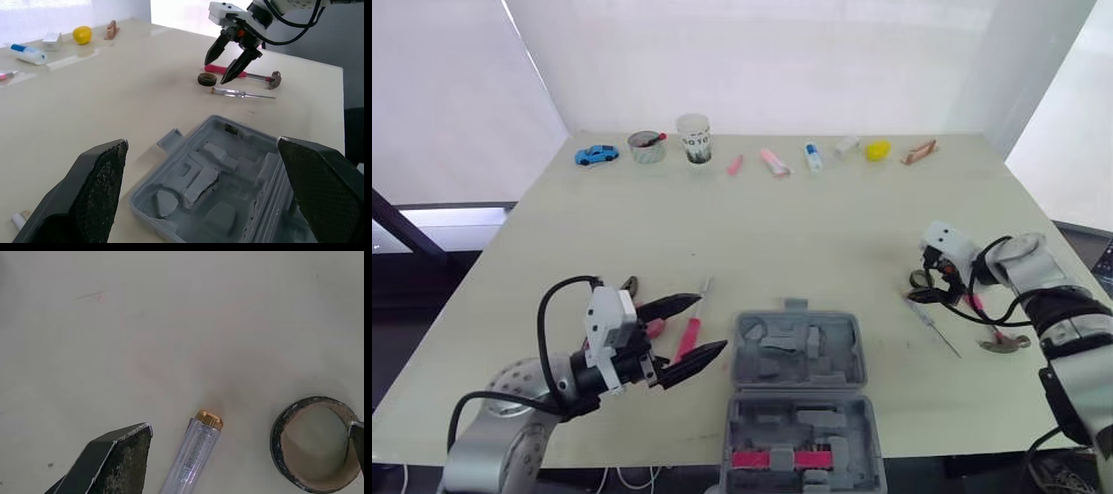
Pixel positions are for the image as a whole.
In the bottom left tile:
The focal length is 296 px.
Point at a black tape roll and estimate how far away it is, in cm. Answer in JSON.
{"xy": [279, 456], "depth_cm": 12.6}
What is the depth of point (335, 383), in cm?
13.2
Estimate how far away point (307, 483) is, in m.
0.125
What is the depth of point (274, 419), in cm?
12.8
